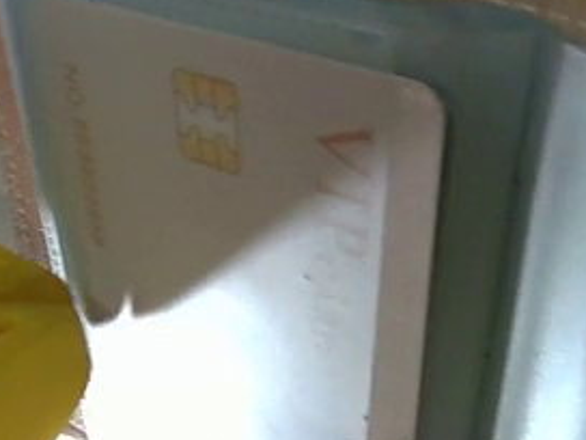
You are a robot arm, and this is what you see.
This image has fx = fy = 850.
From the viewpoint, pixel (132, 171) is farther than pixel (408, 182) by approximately 2.5 cm.
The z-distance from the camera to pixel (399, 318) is 9.1 cm.
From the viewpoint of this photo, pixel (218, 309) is 11.0 cm away.
